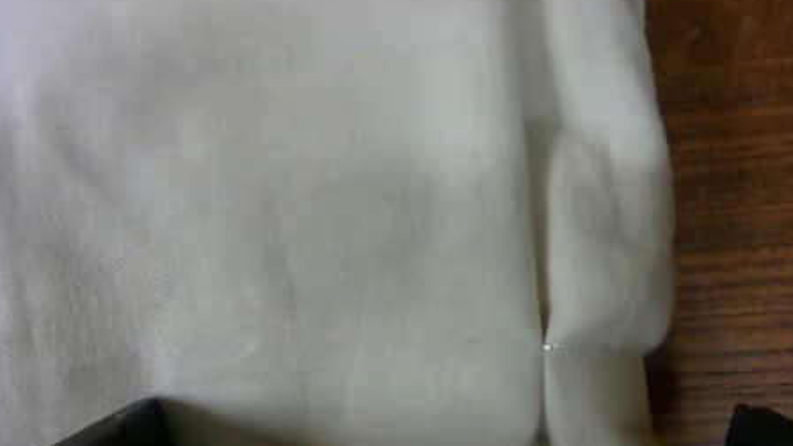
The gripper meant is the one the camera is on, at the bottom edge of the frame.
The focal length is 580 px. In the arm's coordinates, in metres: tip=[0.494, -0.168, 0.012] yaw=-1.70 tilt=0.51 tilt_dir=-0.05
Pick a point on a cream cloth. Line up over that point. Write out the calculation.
Cream cloth: at (287, 207)
Where the gripper would land: (461, 430)
Gap right in the picture ≈ -0.031 m
Gap up in the picture ≈ 0.037 m
Picture right, in the arm's axes = (cos(yaw), sin(yaw)) = (cos(-1.70), sin(-1.70)) = (-0.129, -0.992)
Picture up, in the arm's axes = (-sin(yaw), cos(yaw)) = (0.992, -0.129)
Move = gap right × picture right + gap up × picture up = -0.031 × (-0.129, -0.992) + 0.037 × (0.992, -0.129) = (0.041, 0.026) m
Goal = tip + move = (0.494, -0.168) + (0.041, 0.026) = (0.535, -0.142) m
Length of the move = √(0.041² + 0.026²) = 0.049 m
Lined up already (within 0.02 m)? 0.049 ≥ 0.02, so no
